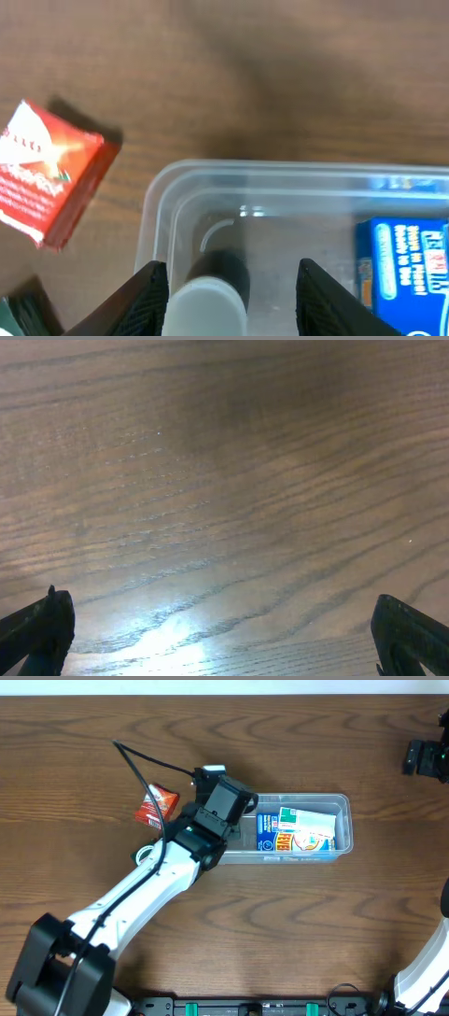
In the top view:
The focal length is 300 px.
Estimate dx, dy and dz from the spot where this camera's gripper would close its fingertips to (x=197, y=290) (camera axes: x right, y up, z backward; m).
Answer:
(-0.008, -0.009, -0.010)

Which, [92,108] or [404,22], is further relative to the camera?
[404,22]

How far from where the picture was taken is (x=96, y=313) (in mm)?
63

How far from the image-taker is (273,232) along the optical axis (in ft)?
0.74

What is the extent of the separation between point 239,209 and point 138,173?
8.3 cm

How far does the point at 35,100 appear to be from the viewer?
0.25m

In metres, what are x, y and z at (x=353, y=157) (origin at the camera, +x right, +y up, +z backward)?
(0.103, 0.009, -0.241)

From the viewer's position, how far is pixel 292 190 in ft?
0.54

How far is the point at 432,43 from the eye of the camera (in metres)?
0.27

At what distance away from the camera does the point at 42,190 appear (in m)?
0.20

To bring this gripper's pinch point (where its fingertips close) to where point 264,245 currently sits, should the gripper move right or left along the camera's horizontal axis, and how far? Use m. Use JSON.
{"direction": "right", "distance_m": 0.031}

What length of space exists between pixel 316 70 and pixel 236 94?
0.07 m

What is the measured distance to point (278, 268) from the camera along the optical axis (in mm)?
218

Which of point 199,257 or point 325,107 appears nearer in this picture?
point 199,257

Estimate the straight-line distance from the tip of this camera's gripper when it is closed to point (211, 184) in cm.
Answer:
5.9

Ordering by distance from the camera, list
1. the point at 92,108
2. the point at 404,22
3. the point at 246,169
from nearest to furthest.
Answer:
the point at 246,169, the point at 92,108, the point at 404,22

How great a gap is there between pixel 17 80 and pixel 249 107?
0.20 metres

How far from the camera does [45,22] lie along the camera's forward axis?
27.4cm

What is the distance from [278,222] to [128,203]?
4.51 inches

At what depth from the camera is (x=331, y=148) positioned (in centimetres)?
24.3

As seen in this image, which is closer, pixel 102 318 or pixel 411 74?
pixel 102 318

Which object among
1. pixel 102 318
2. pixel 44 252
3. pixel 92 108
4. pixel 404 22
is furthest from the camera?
pixel 404 22

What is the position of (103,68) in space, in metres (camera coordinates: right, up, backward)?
(-0.105, 0.087, -0.262)

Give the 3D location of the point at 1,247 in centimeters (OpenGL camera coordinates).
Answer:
(-16.4, -5.9, -22.1)

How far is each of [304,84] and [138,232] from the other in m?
0.18

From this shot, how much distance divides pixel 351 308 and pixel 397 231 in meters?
0.16

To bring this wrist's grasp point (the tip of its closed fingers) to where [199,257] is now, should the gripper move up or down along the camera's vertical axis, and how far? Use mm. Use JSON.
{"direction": "down", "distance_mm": 32}
